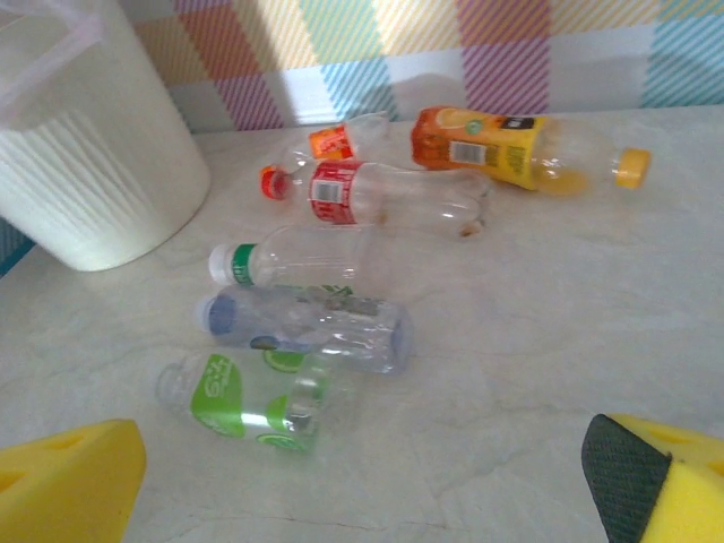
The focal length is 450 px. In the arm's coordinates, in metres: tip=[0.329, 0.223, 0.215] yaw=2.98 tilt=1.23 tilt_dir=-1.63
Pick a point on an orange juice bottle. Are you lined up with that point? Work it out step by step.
Orange juice bottle: at (549, 155)
Where the gripper would land if it went straight down: below the picture
Gap right in the picture ≈ 0.123 m
Gap up in the picture ≈ 0.290 m
Picture right, in the arm's axes = (cos(yaw), sin(yaw)) = (cos(2.98), sin(2.98)) = (-0.987, 0.161)
Picture up, in the arm's axes = (-sin(yaw), cos(yaw)) = (-0.161, -0.987)
Move = gap right * picture right + gap up * picture up = 0.123 * (-0.987, 0.161) + 0.290 * (-0.161, -0.987) = (-0.168, -0.266) m
New position = tip + move = (0.329, 0.223) + (-0.168, -0.266) = (0.161, -0.043) m
Length of the move = sqrt((-0.168)^2 + (-0.266)^2) = 0.315 m
Lined up (within 0.02 m)? 0.315 >= 0.02, so no
